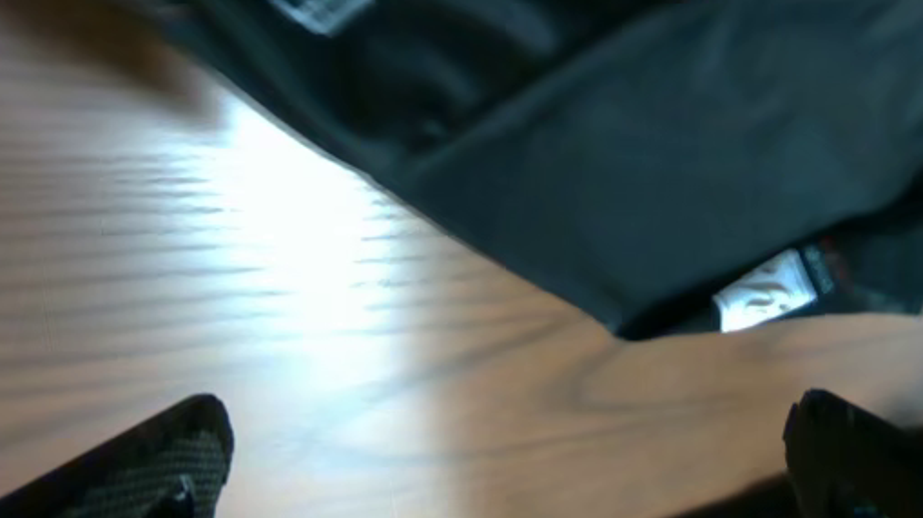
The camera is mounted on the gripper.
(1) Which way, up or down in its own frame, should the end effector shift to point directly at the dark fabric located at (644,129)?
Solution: Up.
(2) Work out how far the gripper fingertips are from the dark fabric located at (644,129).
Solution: 9.0 cm.
